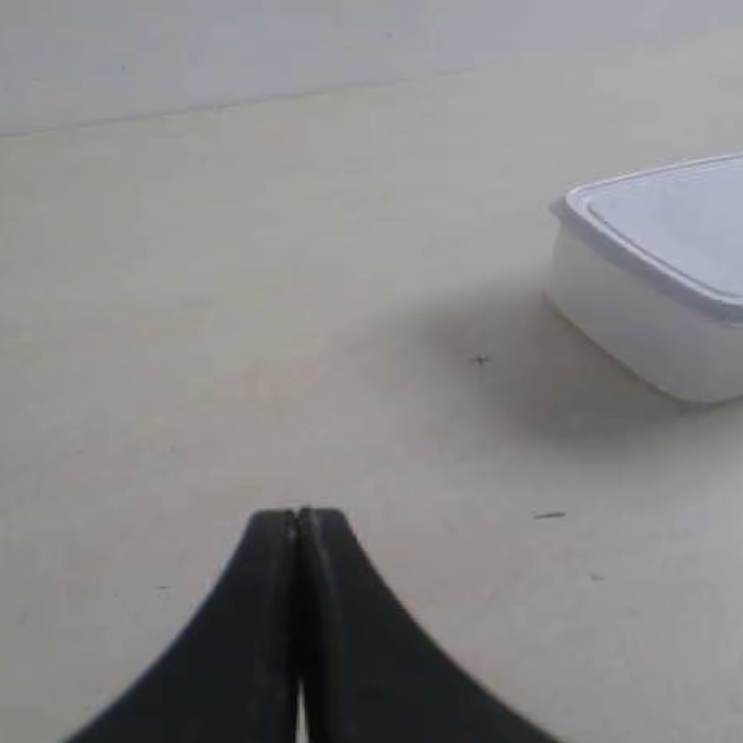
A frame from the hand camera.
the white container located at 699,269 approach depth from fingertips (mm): 271
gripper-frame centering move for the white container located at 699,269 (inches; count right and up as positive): (7.6, -1.0)
